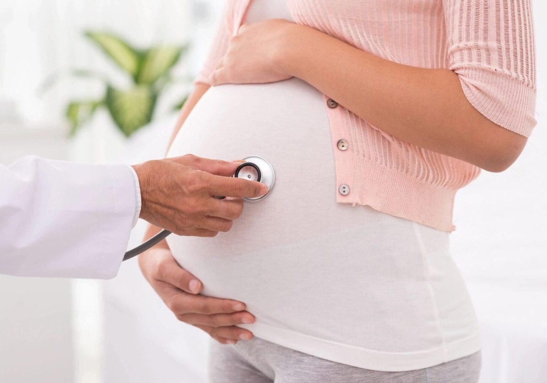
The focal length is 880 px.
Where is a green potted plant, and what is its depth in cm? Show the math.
Pixel: (132, 97)
Edge pixels: (68, 119), (186, 46)
Apparent size = √((186 - 68)² + (119 - 46)²) = 139 px
Physical size ≈ 39.8 cm
Distance from the camera = focal length · physical size / apparent size = 880 · 39.8 / 139 = 252.0 cm
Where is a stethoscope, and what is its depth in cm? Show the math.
Pixel: (243, 171)
Edge pixels: (123, 260), (270, 164)
Apparent size = √((270 - 123)² + (260 - 164)²) = 176 px
Physical size ≈ 15.2 cm
Distance from the camera = focal length · physical size / apparent size = 880 · 15.2 / 176 = 76.0 cm
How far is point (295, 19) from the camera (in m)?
0.823
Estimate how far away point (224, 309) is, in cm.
80.4
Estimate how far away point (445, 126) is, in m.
0.727
